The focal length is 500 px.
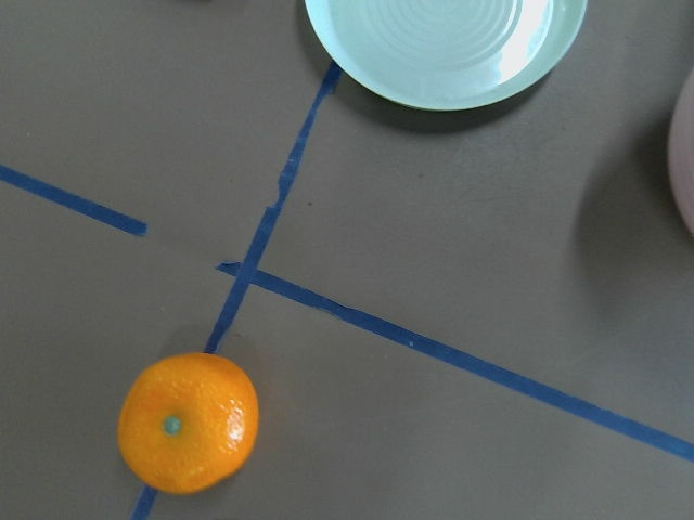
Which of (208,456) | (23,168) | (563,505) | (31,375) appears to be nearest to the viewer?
(208,456)

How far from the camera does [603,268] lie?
0.31 meters

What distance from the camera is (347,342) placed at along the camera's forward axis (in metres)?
0.31

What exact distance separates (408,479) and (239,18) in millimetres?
323

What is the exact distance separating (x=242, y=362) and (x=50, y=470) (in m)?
0.13

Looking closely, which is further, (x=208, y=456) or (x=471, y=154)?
(x=471, y=154)

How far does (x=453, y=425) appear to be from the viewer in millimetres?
302

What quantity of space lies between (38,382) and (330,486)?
19.4 centimetres

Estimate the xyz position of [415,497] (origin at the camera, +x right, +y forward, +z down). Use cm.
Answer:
(4.0, 29.7, 14.2)

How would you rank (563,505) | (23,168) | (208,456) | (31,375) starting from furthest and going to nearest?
(23,168) → (31,375) → (563,505) → (208,456)

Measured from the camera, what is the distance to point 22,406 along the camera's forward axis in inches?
12.35

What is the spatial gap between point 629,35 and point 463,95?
12.3cm

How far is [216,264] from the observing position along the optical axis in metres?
0.32

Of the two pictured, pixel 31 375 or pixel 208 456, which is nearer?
pixel 208 456

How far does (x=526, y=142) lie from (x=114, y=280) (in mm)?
282

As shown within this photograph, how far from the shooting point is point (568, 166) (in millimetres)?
324

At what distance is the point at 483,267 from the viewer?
0.32 metres

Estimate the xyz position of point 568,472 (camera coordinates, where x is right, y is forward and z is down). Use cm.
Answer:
(13.0, 29.6, 12.7)

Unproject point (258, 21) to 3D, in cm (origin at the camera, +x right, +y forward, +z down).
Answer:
(-6.2, 34.8, -16.5)

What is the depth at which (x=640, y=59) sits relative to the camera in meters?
0.33

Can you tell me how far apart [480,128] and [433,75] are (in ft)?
0.15

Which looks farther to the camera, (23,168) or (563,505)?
(23,168)

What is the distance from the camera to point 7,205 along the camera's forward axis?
1.096 feet
